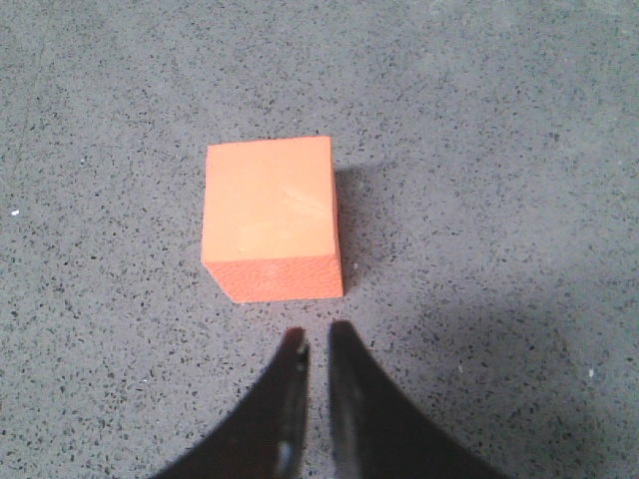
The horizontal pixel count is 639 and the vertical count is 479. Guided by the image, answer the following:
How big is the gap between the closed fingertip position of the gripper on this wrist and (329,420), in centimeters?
13.0

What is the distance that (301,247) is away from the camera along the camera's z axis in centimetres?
21.1

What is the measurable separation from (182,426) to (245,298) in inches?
2.66

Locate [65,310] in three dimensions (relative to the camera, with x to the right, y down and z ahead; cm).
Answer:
(-13.8, 4.5, 27.2)

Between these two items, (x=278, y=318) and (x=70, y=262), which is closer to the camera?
(x=278, y=318)

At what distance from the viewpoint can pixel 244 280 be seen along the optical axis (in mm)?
234

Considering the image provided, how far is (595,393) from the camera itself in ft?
0.76

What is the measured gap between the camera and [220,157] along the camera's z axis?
237 millimetres

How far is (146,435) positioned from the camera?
0.24 m

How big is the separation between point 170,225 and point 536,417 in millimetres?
218

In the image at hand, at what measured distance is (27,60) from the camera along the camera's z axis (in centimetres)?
36.7

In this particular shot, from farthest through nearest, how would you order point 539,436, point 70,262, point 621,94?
point 621,94 > point 70,262 > point 539,436

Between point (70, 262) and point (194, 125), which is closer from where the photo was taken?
point (70, 262)

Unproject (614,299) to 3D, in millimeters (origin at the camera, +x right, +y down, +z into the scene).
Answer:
(150, 36, 250)

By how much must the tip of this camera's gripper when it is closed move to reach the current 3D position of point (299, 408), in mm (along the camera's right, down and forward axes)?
(-7, 11, 0)

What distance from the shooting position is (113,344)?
26.1cm

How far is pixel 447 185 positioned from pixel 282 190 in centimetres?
11.3

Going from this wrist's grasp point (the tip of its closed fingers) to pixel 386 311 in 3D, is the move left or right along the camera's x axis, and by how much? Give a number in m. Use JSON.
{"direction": "right", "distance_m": 0.034}

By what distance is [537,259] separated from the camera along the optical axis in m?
0.26

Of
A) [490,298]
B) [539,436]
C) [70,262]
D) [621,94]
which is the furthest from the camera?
[621,94]

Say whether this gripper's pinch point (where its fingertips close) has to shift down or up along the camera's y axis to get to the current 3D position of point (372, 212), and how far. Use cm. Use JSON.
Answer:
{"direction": "up", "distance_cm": 4.1}

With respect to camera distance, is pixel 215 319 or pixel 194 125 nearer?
pixel 215 319

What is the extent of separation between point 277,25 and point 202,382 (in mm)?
255

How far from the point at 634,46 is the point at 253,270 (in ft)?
0.96

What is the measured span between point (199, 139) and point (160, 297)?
4.26 inches

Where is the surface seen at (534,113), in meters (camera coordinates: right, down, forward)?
(0.135, -0.071, 0.307)

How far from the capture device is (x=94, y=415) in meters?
0.24
